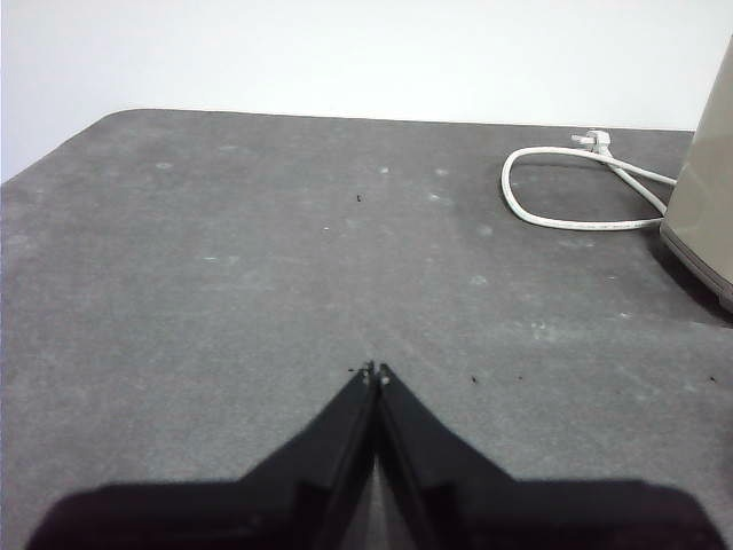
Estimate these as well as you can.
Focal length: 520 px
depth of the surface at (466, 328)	13.8 inches.
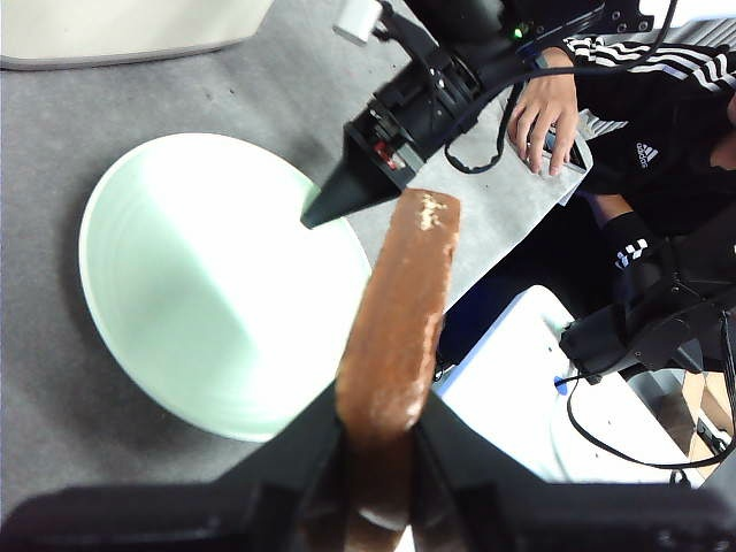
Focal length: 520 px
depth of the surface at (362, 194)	14.4 inches.
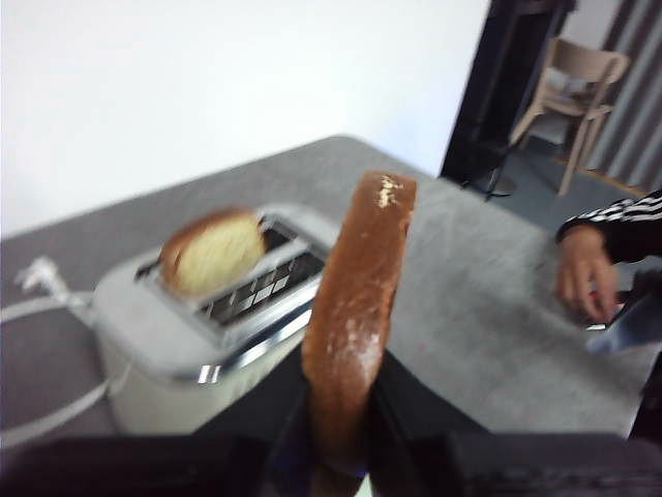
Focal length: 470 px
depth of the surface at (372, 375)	3.7 inches.
